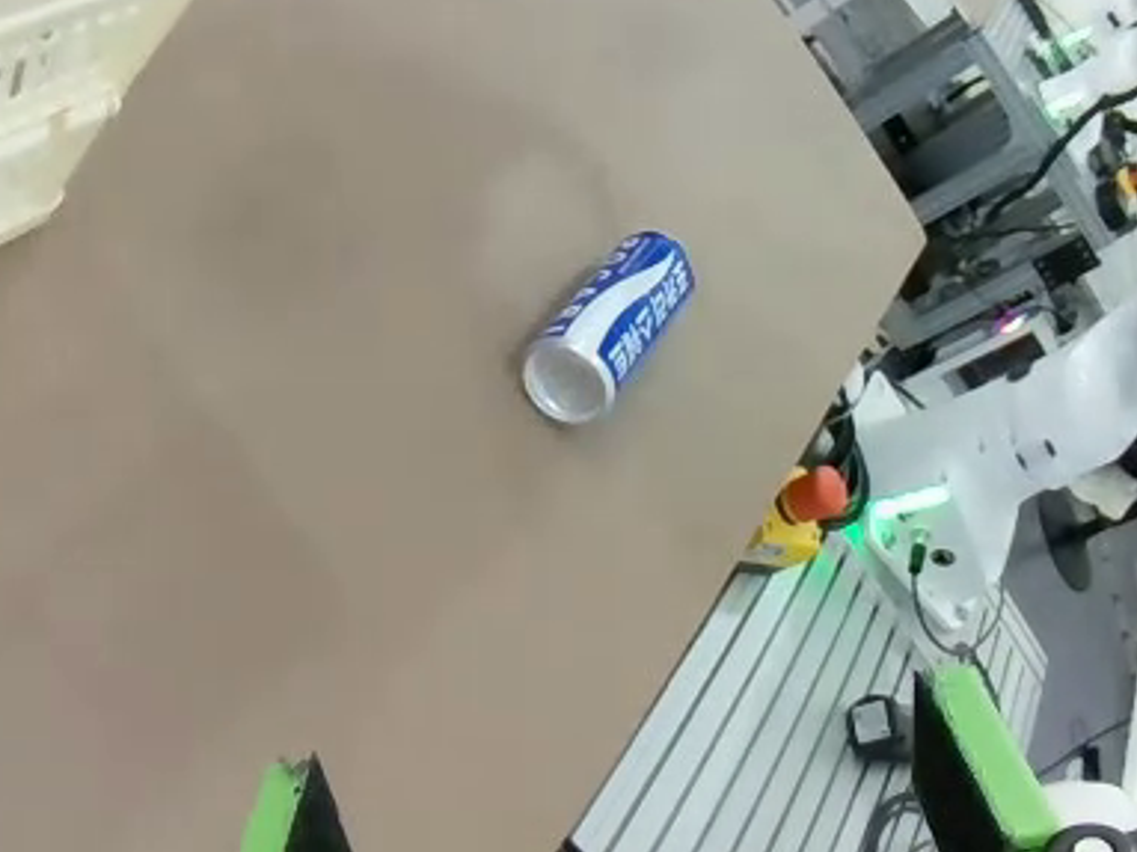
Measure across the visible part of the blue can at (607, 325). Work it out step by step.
Physical span ≈ 4.6 cm
Edges: (575, 297), (642, 355)
Span in pixels = sqrt((642 - 575)^2 + (355 - 297)^2) = 89 px
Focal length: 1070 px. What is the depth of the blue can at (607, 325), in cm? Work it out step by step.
Distance = focal length * physical span / span in pixels = 1070 * 4.6 / 89 = 55.3 cm
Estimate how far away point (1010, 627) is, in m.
1.045
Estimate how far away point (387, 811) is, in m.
0.408
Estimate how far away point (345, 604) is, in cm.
42.9
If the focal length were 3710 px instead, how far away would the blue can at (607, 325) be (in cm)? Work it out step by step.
Distance = focal length * physical span / span in pixels = 3710 * 4.6 / 89 = 191.8 cm
